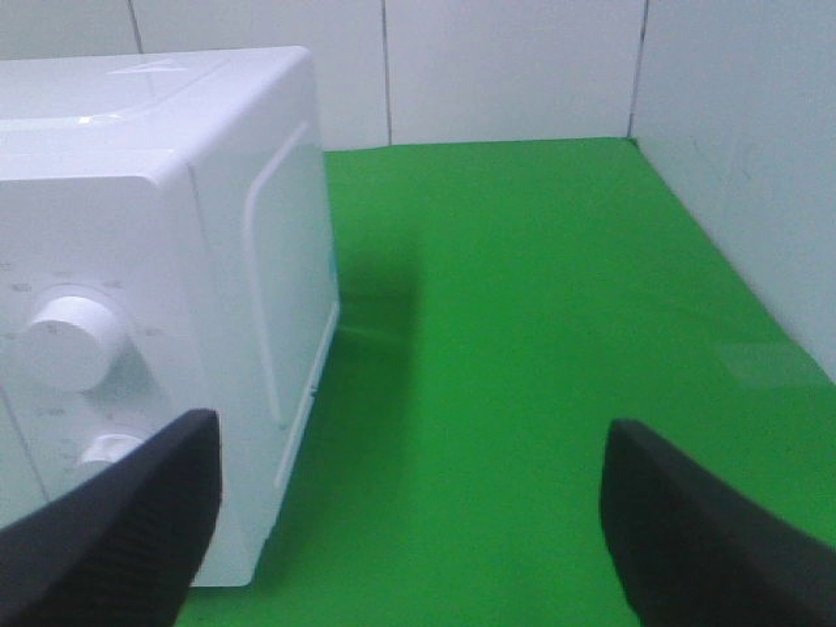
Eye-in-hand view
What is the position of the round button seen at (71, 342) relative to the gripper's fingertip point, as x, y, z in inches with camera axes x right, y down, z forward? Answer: (-5.4, -0.4, 5.5)
